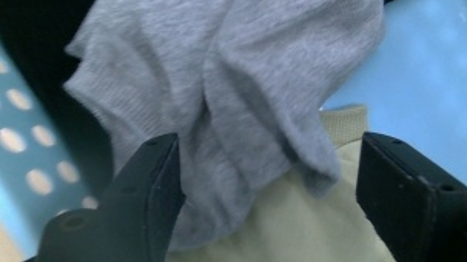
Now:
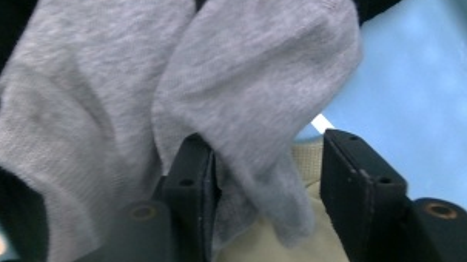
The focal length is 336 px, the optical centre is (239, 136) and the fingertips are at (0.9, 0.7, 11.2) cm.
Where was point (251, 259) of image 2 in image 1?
[281, 213]
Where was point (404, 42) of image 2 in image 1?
[423, 23]
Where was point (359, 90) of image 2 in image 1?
[380, 65]
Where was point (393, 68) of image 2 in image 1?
[412, 48]
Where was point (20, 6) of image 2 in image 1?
out of view
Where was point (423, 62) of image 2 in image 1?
[440, 42]
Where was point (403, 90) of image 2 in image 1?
[421, 67]
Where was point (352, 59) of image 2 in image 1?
[376, 29]
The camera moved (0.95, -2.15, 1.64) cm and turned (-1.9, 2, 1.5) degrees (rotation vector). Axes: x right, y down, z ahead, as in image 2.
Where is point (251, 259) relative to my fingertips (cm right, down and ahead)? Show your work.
Same point in image 1: (281, 213)
Lens distortion: small
Without the rotation = (281, 213) rotated by (1.9, -2, -1.5) degrees = (271, 200)
Shift in y = 200 - 259 = -59 px
Pixels from centre = 200 - 136 = 64 px
Depth = (focal length × move down - pixels from centre × move ahead) / shift = (336 × (-2.15) - 64 × 1.64) / (-59) = (-722.4 - 104.96) / (-59) = -827.36 / (-59) = 14.0 cm
Right of the camera = (x - centre x) × depth / focal length = (251 - 239) × 14.0 / 336 = 0.5 cm
Down from the camera = (y - centre y) × depth / focal length = (259 - 136) × 14.0 / 336 = 5.1 cm
Offset = (right, down, depth) - fingertips = (0.5, 5.1, 14.0) - (0.9, 0.7, 11.2) = (-0.4, 4.4, 2.8) cm
If I closed now, would that point be between the fingertips? no
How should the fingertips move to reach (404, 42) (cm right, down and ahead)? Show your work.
Same point in image 1: (423, 23)
Lens distortion: small
Without the rotation = (423, 23) rotated by (1.9, -2, -1.5) degrees = (407, 8)
Shift in y = 8 - 42 = -34 px
Pixels from centre = 8 - 136 = -128 px
Depth = (focal length × move down - pixels from centre × move ahead) / shift = (336 × (-2.15) - (-128) × 1.64) / (-34) = (-722.4 - (-209.92)) / (-34) = -512.48 / (-34) = 15.1 cm
Right of the camera = (x - centre x) × depth / focal length = (404 - 239) × 15.1 / 336 = 7.4 cm
Down from the camera = (y - centre y) × depth / focal length = (42 - 136) × 15.1 / 336 = -4.2 cm
Offset = (right, down, depth) - fingertips = (7.4, -4.2, 15.1) - (0.9, 0.7, 11.2) = (6.5, -4.9, 3.9) cm
If I closed now, would that point be between the fingertips? no
